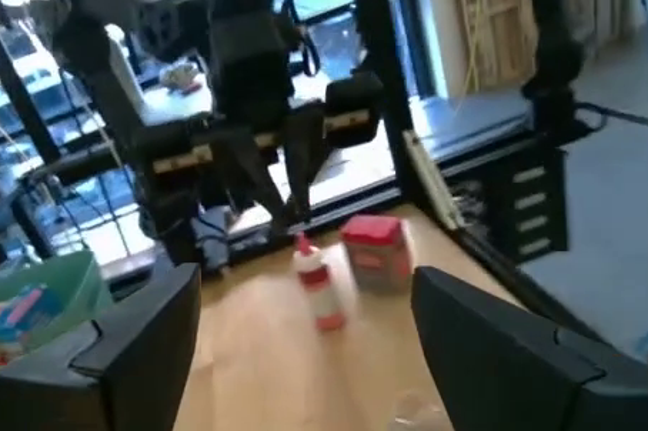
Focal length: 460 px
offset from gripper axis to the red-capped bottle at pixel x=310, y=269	right by 3.9 cm / down by 17.7 cm
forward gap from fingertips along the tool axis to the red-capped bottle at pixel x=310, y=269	34.3 cm
